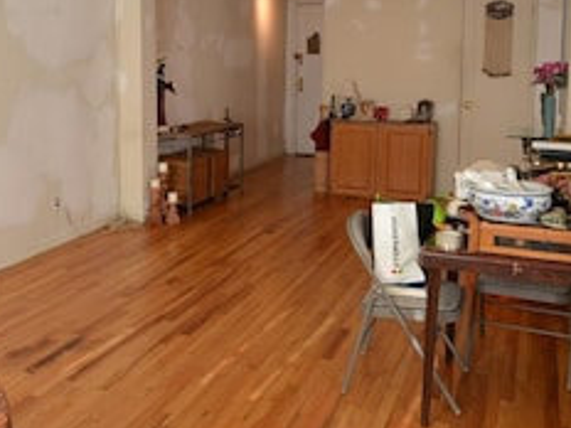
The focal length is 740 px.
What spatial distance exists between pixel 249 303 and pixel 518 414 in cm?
176

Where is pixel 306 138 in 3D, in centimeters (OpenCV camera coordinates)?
(26, -112, 1085)

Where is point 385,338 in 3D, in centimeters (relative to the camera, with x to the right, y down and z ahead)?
(51, 66, 417)

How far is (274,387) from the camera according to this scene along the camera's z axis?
355 cm

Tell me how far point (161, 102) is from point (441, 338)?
14.8 ft

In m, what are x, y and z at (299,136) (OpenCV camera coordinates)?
(0.15, -1.16, 10.87)

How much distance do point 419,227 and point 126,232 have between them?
3.33 m

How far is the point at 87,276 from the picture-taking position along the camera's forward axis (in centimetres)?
502

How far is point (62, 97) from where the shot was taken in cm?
557

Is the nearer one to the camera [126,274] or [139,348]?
[139,348]

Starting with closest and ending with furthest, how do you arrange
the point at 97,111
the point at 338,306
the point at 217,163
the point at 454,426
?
the point at 454,426
the point at 338,306
the point at 97,111
the point at 217,163

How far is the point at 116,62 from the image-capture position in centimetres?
623

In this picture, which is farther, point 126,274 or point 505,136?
point 505,136

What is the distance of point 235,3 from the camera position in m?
8.85

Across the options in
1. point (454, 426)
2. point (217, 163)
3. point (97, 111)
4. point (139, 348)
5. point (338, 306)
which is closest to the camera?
point (454, 426)

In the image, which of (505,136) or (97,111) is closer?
(97,111)

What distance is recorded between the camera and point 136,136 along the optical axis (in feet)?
20.8

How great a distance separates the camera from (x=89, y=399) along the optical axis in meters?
3.31

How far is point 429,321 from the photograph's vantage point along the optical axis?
314 cm

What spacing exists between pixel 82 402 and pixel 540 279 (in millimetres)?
1973

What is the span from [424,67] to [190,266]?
3.98 metres

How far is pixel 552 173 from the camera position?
13.3 ft

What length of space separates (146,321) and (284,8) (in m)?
7.10
